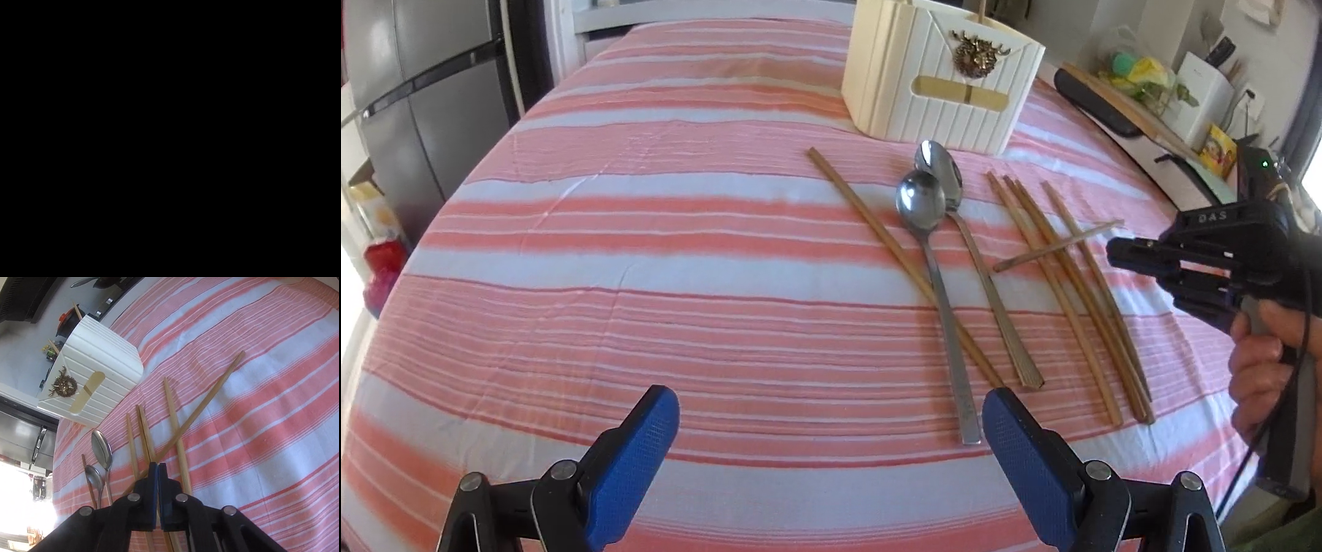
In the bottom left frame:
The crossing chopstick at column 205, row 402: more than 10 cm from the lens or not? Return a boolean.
True
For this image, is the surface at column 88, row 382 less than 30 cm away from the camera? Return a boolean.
True
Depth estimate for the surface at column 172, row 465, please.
Roughly 14.1 cm
